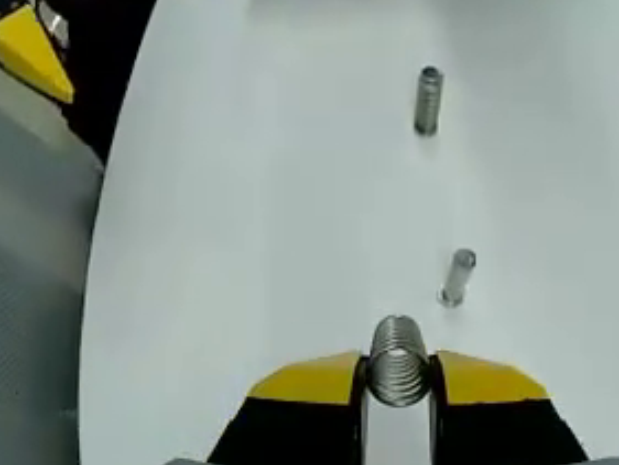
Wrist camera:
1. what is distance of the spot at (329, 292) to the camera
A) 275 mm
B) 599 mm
A)
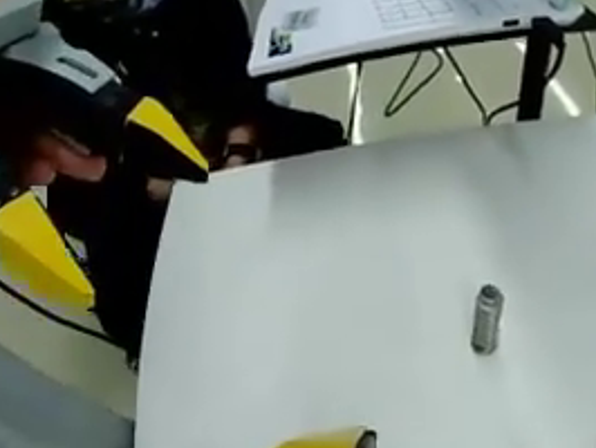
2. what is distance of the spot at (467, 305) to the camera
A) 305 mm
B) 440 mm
A)
